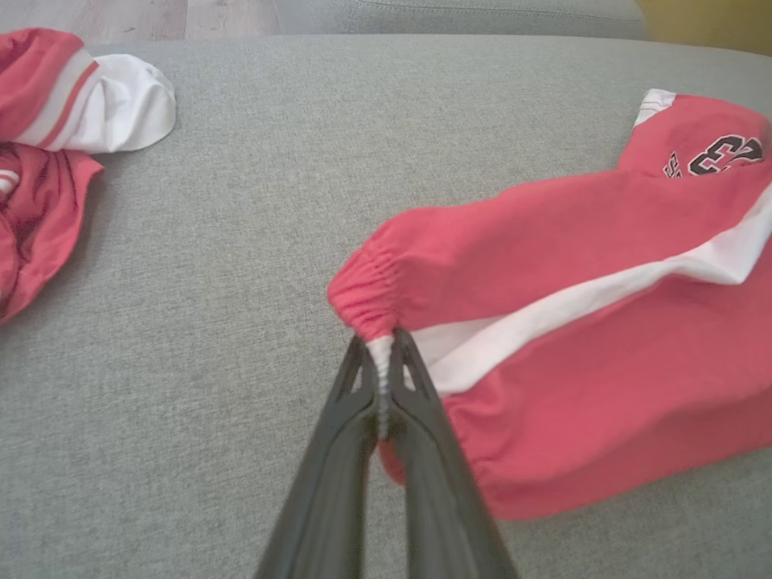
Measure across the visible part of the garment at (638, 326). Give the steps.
True size ≈ 12.9 cm
Opposite edges: (565, 177), (706, 463)
Size in pixels = √((706 − 565)² + (463 − 177)²) = 319 px
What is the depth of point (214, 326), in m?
0.171
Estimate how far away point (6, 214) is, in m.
0.167
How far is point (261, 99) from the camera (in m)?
0.265
